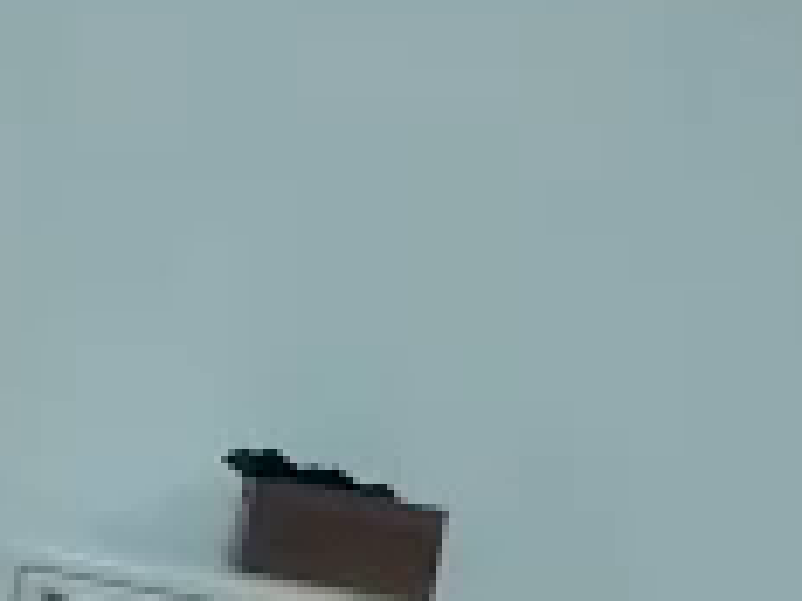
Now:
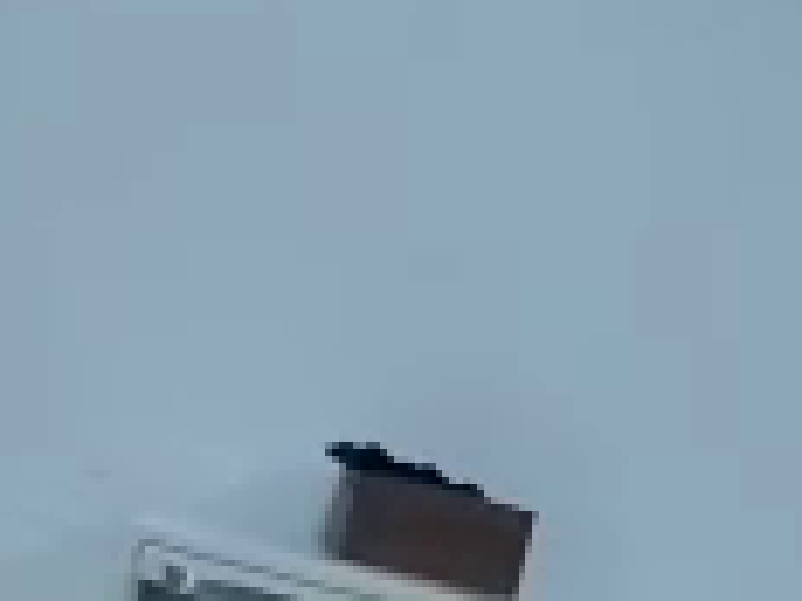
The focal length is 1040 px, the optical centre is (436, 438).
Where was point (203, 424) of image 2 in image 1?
[99, 441]
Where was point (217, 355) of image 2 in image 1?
[109, 368]
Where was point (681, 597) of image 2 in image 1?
[613, 590]
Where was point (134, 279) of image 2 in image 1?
[19, 294]
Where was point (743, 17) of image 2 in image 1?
out of view
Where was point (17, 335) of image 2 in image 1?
out of view
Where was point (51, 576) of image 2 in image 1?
out of view
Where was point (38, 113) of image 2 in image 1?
out of view
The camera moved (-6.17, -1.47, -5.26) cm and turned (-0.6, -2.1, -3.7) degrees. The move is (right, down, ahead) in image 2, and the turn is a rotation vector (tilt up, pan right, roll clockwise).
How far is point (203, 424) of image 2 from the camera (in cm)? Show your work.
In image 1: (99, 441)
Lens distortion: too large to triangulate
Depth ≈ 118.2 cm
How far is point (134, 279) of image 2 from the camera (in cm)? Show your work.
In image 1: (19, 294)
Lens distortion: too large to triangulate
Depth ≈ 116.9 cm
